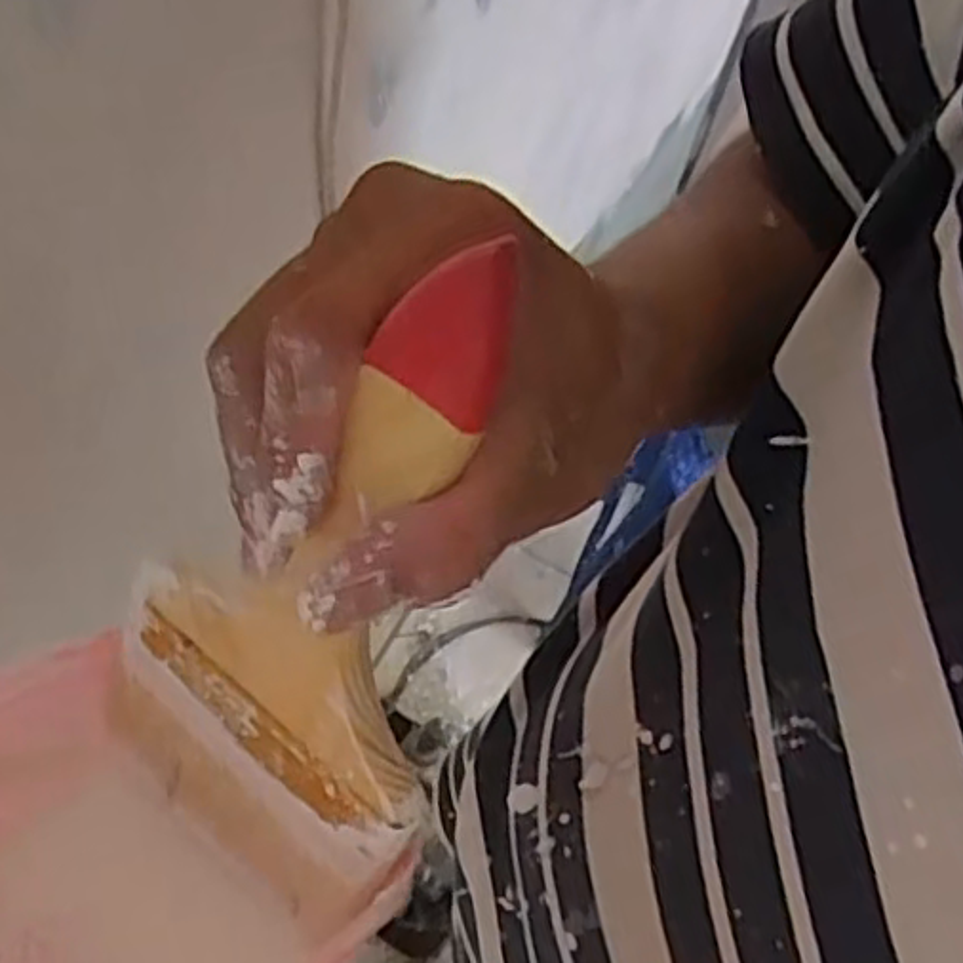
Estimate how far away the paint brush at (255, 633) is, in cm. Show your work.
Edges: (476, 245), (357, 880)
True size across the line of sight ≈ 13.7 cm
Size in the image = √((476 − 357)² + (880 − 245)²) = 646 px
Focal length ≈ 1080 px
Depth = focal length × true size ÷ size in the image = 1080 × 13.7 ÷ 646 = 22.9 cm
